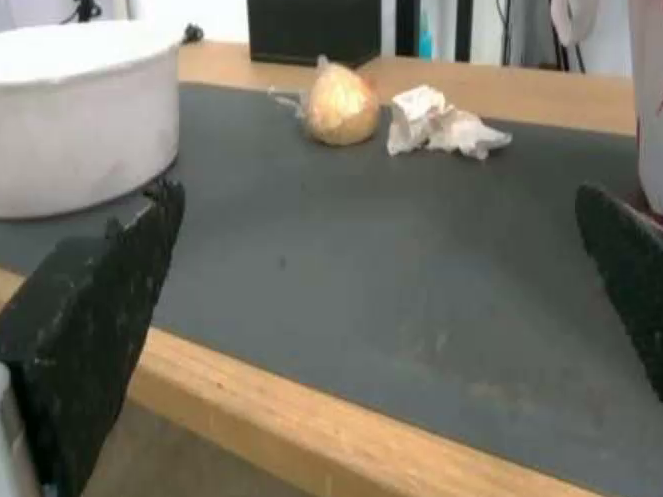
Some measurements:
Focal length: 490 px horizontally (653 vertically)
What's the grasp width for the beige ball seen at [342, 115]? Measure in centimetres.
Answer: Probably around 7.6 centimetres.
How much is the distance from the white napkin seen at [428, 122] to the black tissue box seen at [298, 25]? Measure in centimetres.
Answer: Straight line: 39.2 centimetres.
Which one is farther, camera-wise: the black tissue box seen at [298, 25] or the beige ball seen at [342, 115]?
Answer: Farther: the black tissue box
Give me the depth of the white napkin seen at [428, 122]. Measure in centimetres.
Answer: About 47.7 centimetres from the camera.
